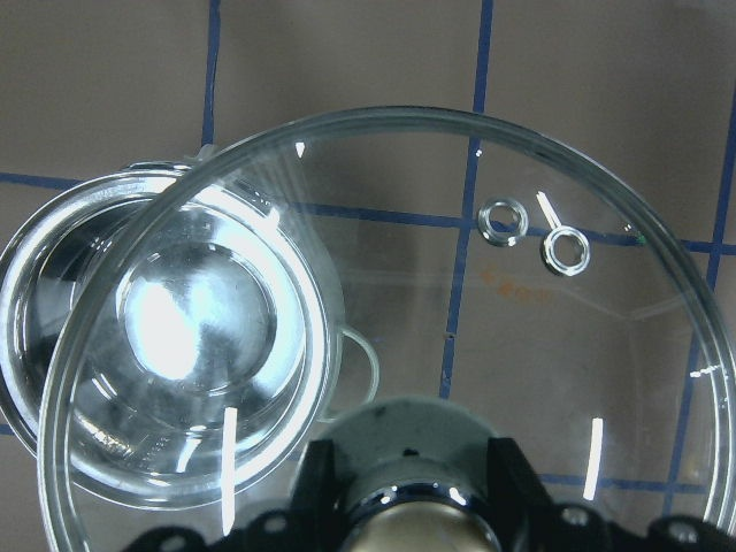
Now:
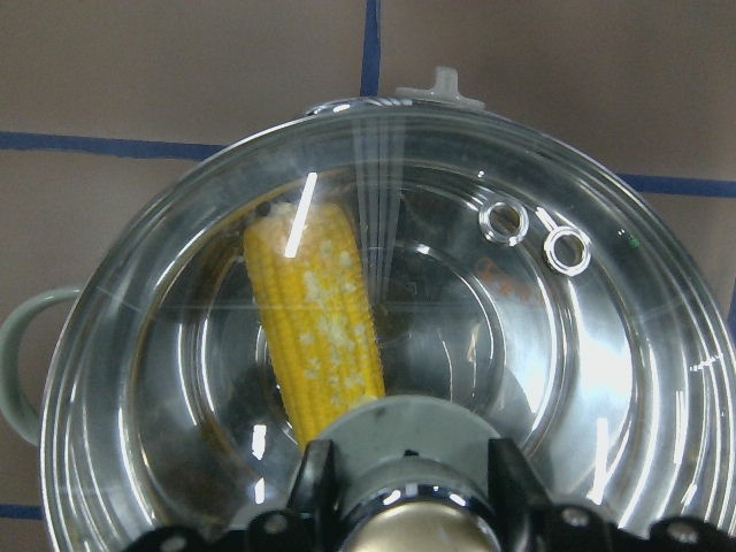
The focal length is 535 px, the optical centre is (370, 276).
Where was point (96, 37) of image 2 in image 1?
[37, 114]
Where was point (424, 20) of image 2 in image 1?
[240, 109]
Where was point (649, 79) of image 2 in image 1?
[385, 149]
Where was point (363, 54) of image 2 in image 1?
[202, 129]
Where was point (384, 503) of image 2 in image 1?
moved
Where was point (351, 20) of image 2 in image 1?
[194, 108]
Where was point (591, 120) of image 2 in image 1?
[349, 174]
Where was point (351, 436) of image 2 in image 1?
moved
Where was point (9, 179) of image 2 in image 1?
out of view
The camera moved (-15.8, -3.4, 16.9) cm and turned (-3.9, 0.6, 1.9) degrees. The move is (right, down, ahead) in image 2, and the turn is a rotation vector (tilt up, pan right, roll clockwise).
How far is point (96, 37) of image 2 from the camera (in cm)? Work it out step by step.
Same point in image 1: (37, 114)
Lens distortion: small
Without the rotation = (37, 114) rotated by (3.9, -0.6, -1.9) degrees = (15, 84)
Parallax in x = 15 - 96 = -81 px
Pixels from centre = 15 - 370 = -355 px
Depth = (focal length * move right - pixels from centre * move ahead) / parallax = (535 * (-15.8) - (-355) * 16.9) / (-81) = (-8453 - (-5999.5)) / (-81) = -2453.5 / (-81) = 30.3 cm
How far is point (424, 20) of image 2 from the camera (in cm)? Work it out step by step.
Same point in image 1: (240, 109)
Lens distortion: small
Without the rotation = (240, 109) rotated by (3.9, -0.6, -1.9) degrees = (225, 72)
Parallax in x = 225 - 424 = -199 px
Pixels from centre = 225 - 370 = -145 px
Depth = (focal length * move right - pixels from centre * move ahead) / parallax = (535 * (-15.8) - (-145) * 16.9) / (-199) = (-8453 - (-2450.5)) / (-199) = -6002.5 / (-199) = 30.2 cm
